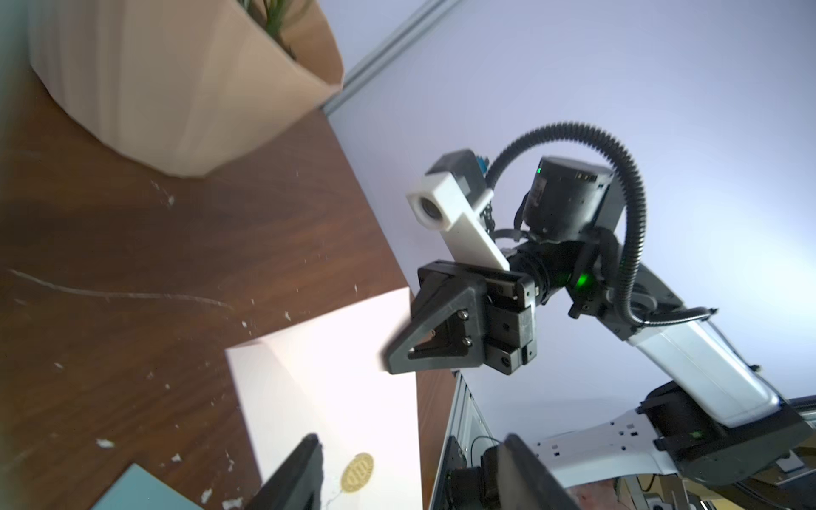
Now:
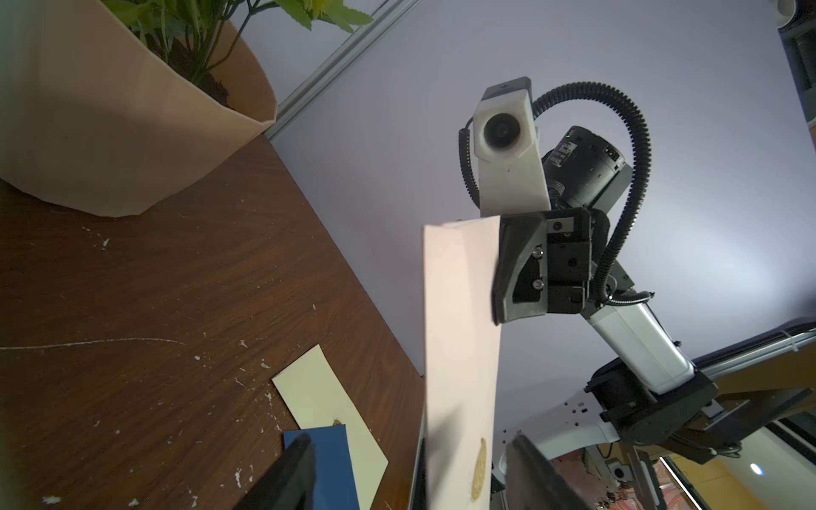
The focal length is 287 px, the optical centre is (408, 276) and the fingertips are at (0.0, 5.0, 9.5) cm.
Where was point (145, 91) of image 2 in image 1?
[220, 47]
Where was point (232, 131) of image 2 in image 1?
[299, 95]
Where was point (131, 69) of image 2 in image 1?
[208, 20]
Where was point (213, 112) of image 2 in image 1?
[283, 71]
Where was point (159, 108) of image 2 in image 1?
[232, 64]
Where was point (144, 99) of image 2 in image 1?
[218, 55]
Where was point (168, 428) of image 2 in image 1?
[212, 389]
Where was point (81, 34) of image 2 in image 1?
out of view
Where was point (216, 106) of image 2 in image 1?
[287, 64]
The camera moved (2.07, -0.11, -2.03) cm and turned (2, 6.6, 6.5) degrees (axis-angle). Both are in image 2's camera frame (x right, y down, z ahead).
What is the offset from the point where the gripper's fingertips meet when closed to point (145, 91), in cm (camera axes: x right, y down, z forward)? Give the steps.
Match in image 1: (220, 47)
Lens distortion: small, but non-square pixels can throw off triangulation
Depth by eye: about 18.8 cm
Right of the camera: about -17.2 cm
Down from the camera: about -11.4 cm
From the fingertips = (right, down, depth) - fingertips = (-17.2, -11.4, 18.8) - (0.0, 5.0, 9.5) = (-17.2, -16.4, 9.3) cm
Between the fingers? no
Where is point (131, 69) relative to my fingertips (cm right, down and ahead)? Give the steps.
Match in image 1: (208, 20)
Lens distortion: small
Corrected for the turn = (208, 20) rotated by (-2, -6.6, -6.5) degrees = (131, 41)
Disparity in y = 41 - 69 = -28 px
Pixels from centre = 41 - 276 = -235 px
Depth = (focal length * move down - pixels from centre * move ahead) / disparity = (287 * (-0.11) - (-235) * (-2.03)) / (-28) = (-31.57 - 477.05) / (-28) = -508.62 / (-28) = 18.2 cm
Right of the camera: about -17.6 cm
Down from the camera: about -12.4 cm
From the fingertips = (right, down, depth) - fingertips = (-17.6, -12.4, 18.2) - (0.0, 5.0, 9.5) = (-17.6, -17.4, 8.7) cm
Between the fingers? no
